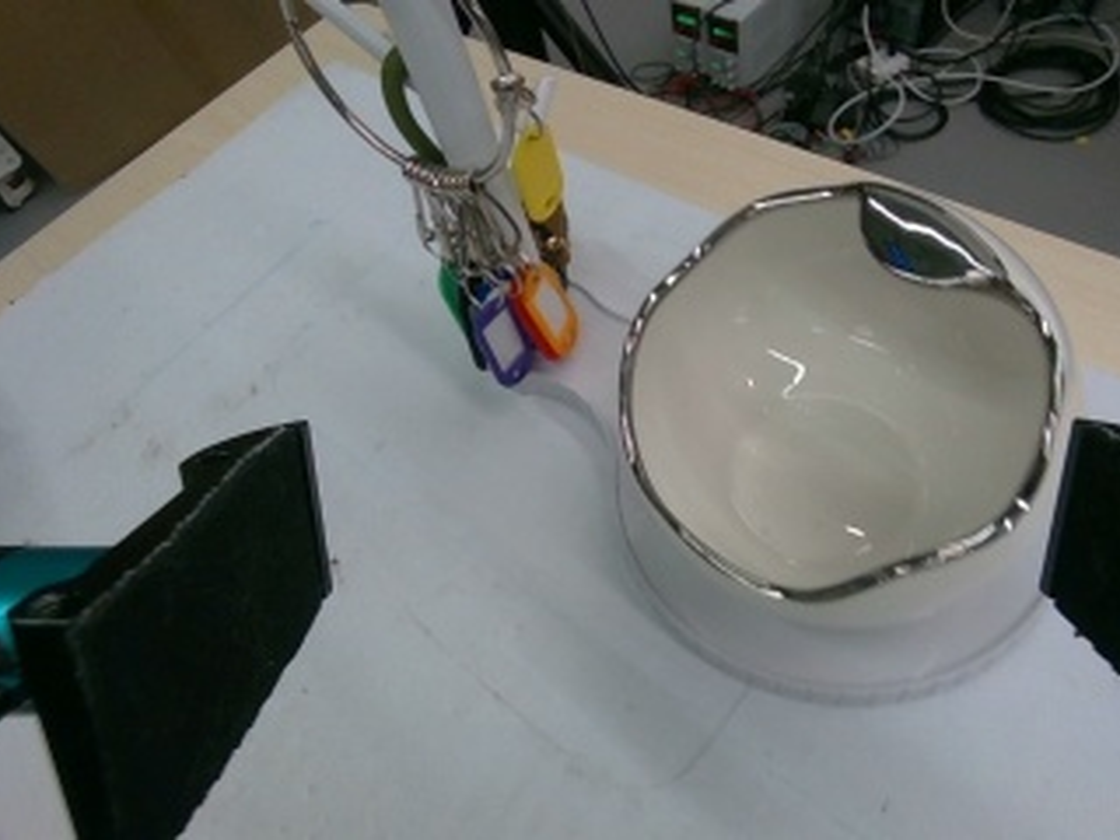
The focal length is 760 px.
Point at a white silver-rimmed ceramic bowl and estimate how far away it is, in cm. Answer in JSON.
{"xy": [841, 435], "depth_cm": 28.5}
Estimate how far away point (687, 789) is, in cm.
25.1
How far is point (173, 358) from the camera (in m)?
0.40
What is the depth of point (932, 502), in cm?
24.7
